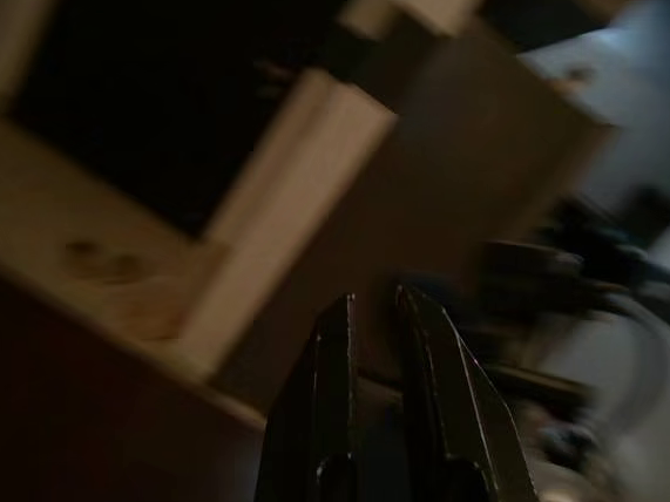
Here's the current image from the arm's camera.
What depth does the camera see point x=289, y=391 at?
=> around 83 millimeters
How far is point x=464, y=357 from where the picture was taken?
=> around 84 millimeters
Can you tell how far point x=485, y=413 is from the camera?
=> around 74 millimeters
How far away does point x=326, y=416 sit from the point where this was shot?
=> around 75 millimeters
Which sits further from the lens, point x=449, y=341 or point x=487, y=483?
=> point x=449, y=341
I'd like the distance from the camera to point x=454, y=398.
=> around 75 millimeters
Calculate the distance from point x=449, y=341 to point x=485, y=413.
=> around 15 millimeters
